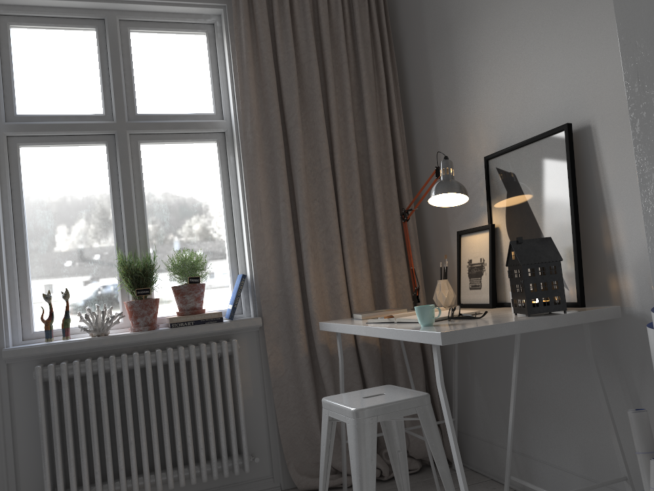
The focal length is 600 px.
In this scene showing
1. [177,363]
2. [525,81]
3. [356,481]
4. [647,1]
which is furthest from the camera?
[177,363]

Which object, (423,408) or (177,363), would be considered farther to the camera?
(177,363)

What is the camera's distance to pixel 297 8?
3.00 meters

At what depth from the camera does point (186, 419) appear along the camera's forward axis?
261 centimetres

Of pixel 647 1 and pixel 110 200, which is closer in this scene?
pixel 647 1

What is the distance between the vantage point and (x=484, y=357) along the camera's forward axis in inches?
105

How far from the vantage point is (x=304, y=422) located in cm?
281

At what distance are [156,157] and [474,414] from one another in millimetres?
1943

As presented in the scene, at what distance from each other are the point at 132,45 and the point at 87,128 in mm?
485

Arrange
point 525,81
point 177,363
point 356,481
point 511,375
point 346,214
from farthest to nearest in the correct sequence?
point 346,214 → point 177,363 → point 511,375 → point 525,81 → point 356,481

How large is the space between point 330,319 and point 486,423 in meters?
0.85

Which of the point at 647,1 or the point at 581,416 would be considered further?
the point at 581,416

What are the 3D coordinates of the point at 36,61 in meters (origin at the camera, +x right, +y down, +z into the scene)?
(-1.34, -0.85, 2.79)

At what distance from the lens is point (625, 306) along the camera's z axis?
190cm

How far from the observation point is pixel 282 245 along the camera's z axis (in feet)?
9.32

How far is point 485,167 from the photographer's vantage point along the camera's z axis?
245 centimetres

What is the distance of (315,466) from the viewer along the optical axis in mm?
2821

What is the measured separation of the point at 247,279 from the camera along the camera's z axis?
116 inches

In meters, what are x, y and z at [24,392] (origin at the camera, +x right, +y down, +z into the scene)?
(-1.28, 0.62, 2.54)

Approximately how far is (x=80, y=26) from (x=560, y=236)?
2343 millimetres

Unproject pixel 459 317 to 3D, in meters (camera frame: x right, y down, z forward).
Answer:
(0.44, 0.23, 1.96)

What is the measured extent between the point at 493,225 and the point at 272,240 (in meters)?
1.03

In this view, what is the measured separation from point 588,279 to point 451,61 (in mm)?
1224
